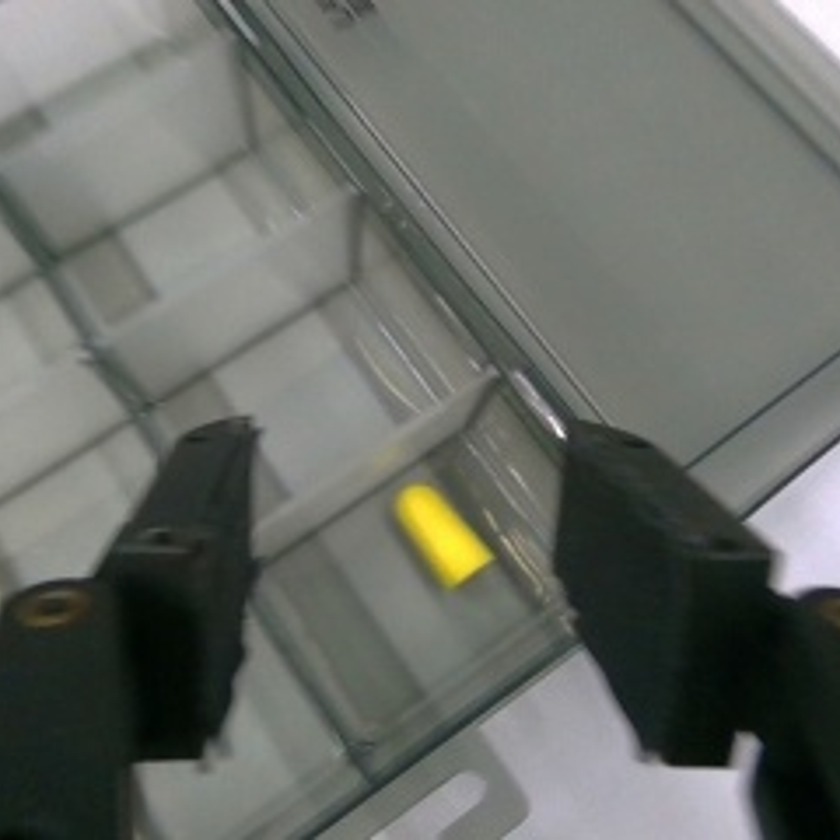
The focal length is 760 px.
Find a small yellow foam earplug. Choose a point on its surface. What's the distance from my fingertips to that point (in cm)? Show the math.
Where the fingertips would meet: pixel (391, 464), depth ≈ 11.2 cm
Small yellow foam earplug: pixel (453, 551), depth ≈ 17.0 cm
Forward = object depth - fingertip depth = 17.0 - 11.2 = 5.8 cm
Right of the fingertips ≈ 1.8 cm
Down from the fingertips ≈ 2.3 cm
Total distance = √(forward² + right² + down²) = √(5.8² + 1.8² + 2.3²) = 6.5 cm
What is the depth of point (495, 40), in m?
0.215
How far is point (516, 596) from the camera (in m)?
0.176
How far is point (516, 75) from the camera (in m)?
0.211
